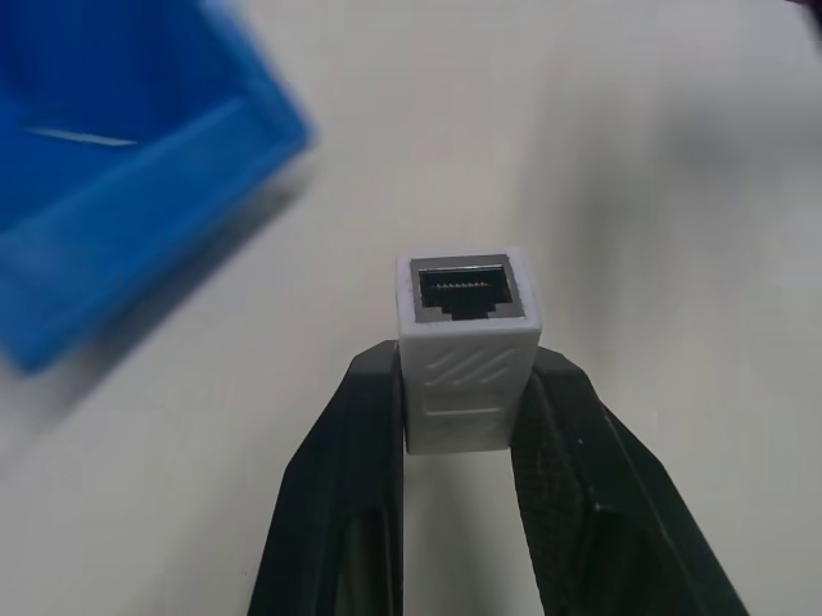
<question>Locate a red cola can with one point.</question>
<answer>Not found</answer>
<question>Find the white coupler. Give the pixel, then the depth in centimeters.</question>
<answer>468,347, 7.4 cm</answer>
